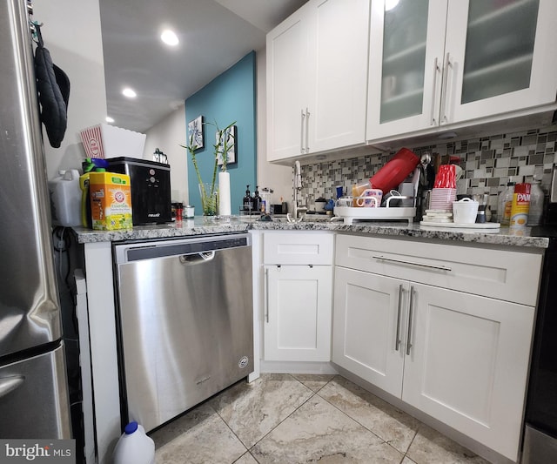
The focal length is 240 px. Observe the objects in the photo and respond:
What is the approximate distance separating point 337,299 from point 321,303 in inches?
3.5

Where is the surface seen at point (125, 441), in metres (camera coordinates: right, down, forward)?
(-0.51, 0.70, 0.82)

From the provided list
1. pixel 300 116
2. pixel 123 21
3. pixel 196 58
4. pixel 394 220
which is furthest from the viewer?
pixel 196 58

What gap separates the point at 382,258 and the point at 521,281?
0.45m

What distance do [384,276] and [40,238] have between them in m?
1.15

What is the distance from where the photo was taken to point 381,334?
1.14 meters

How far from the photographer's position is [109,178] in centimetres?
85

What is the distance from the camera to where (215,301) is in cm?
111

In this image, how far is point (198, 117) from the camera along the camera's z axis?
3189mm

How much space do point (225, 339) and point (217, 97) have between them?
2689 mm

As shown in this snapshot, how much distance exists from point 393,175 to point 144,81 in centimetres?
321

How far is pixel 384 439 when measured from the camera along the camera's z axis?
102 centimetres

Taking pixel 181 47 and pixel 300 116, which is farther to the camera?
pixel 181 47

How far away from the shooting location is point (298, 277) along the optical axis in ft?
4.34

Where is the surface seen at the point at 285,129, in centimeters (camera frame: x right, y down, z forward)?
(5, -75, 178)

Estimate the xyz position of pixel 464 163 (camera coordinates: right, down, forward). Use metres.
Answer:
(1.01, -0.37, 1.33)

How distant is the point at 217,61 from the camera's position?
252 cm

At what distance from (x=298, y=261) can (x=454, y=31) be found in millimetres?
1249

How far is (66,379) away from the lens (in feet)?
1.75

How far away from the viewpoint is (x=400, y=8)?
121 cm

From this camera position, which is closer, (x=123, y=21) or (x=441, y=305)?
(x=441, y=305)

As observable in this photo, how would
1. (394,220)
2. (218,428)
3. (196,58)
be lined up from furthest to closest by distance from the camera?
(196,58)
(394,220)
(218,428)

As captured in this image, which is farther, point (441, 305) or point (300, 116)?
point (300, 116)
